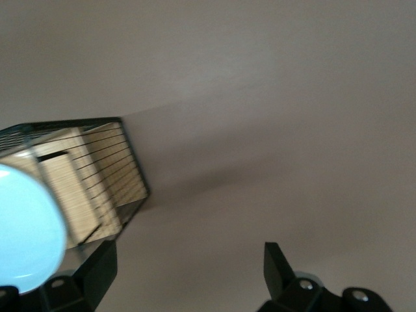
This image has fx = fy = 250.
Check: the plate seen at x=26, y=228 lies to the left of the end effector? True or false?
true
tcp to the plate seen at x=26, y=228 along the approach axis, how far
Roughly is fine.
15 centimetres
